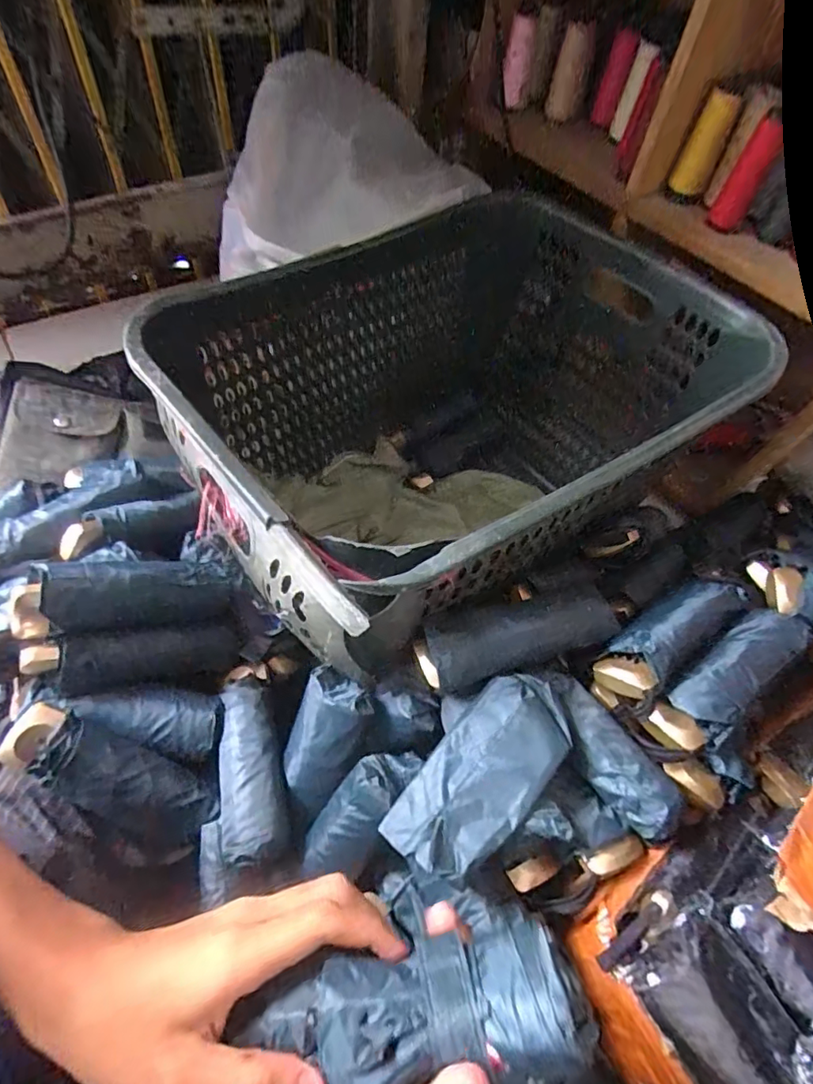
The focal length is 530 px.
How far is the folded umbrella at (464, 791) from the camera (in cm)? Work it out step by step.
Edges: (548, 687), (420, 868)
Physical span: about 16.6 cm
Apparent span = sqrt((548 - 420)^2 + (868 - 687)^2) = 222 px
Distance from the camera = focal length * physical span / apparent span = 530 * 16.6 / 222 = 39.6 cm
